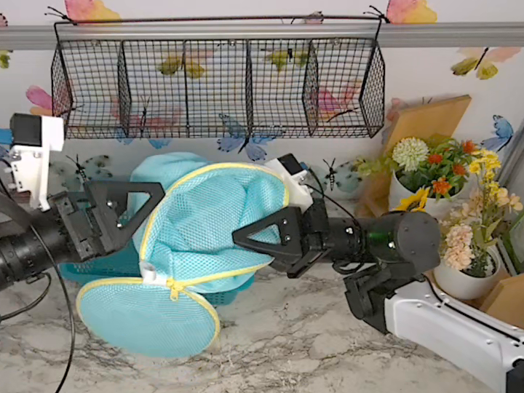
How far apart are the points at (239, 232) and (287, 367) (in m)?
0.42
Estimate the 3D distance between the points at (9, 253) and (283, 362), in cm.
61.6
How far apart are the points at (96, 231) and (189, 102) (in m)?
0.60
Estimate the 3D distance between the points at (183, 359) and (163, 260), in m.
0.45
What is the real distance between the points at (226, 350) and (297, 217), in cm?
42.0
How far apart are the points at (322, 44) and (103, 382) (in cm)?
69.9
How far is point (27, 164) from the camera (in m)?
0.51
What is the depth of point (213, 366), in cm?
97.7
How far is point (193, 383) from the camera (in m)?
0.95
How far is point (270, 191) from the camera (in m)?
0.67
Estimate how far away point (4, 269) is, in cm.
48.5
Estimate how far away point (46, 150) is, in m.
0.51
